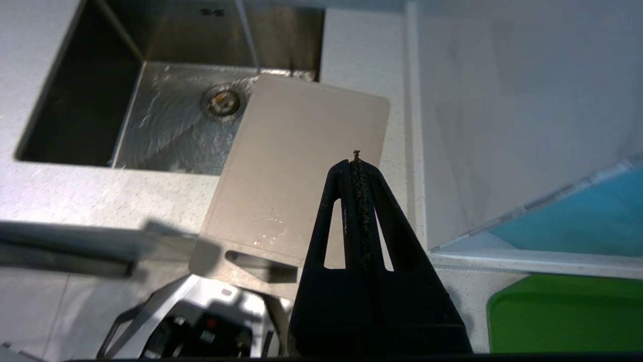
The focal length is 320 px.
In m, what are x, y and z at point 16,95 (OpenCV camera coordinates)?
(-0.561, -0.158, 0.587)

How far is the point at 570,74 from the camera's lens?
0.210 metres

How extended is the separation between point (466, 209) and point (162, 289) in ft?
3.411

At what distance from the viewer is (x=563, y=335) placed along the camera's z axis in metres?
0.458

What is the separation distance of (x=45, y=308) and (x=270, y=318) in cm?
87.6

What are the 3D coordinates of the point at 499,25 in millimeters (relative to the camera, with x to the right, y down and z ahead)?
(161, -144, 296)

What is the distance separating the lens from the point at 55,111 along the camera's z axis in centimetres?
62.0

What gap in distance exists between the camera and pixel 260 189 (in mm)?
527

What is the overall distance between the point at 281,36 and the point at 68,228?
0.567m

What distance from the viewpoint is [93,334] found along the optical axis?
114.9 cm

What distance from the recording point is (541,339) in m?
0.457

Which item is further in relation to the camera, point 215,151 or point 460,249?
point 215,151

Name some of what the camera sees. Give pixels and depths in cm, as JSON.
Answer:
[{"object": "green tray", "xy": [567, 317], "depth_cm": 46.6}, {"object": "pale cutting board", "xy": [302, 151], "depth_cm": 55.1}]

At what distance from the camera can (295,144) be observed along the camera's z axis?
55.5 cm

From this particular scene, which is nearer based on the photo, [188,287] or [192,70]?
[192,70]

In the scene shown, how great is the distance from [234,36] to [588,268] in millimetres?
801

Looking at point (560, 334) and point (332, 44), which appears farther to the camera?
point (332, 44)

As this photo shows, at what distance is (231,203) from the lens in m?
0.519
